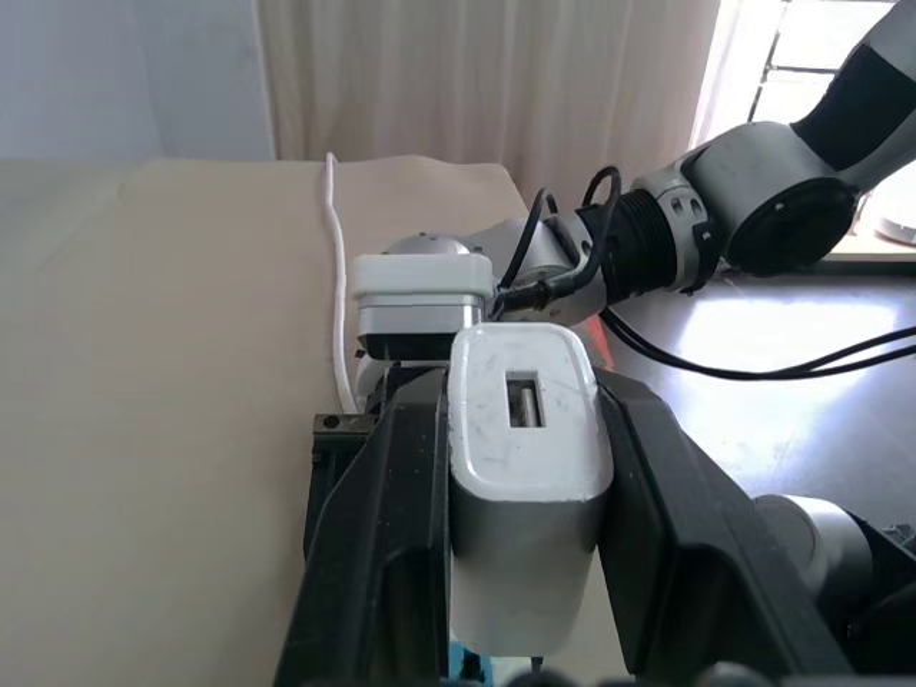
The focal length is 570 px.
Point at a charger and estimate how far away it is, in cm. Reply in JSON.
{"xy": [523, 445], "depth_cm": 7.5}
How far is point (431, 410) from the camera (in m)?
0.08
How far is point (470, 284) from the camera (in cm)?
17.5
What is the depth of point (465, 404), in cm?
8.0
